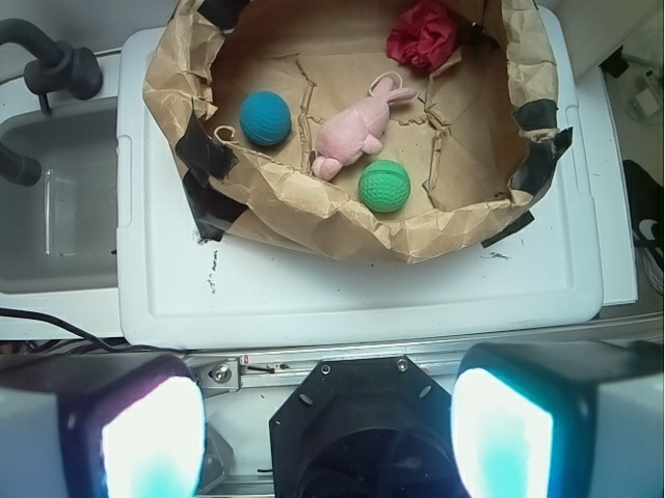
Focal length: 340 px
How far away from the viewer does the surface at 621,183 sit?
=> 29.3 centimeters.
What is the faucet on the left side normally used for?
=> Running water into the sink
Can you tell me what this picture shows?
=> A crumpled brown paper container holding a few small, colorful items, including a soft toy, sits on a white surface beside a grey sink, with parts of a gripper at the bottom.
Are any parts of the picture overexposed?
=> Yes, the glowing areas near the bottom
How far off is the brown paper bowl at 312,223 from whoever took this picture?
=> 18.1 centimeters.
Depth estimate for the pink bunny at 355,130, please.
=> 26.3 centimeters.
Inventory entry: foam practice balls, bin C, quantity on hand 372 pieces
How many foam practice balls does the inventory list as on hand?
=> The inventory lists 372 pieces on hand.
